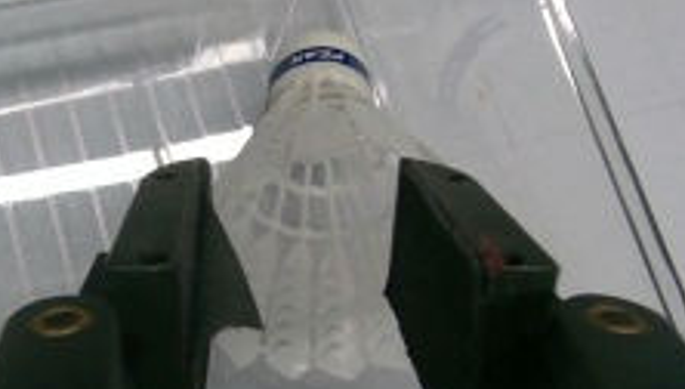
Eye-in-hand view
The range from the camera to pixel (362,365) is 158 millimetres.
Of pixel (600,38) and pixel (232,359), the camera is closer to pixel (232,359).
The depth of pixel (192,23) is 184 millimetres.
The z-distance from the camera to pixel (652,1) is 230 millimetres.
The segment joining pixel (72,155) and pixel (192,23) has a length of 50 millimetres.
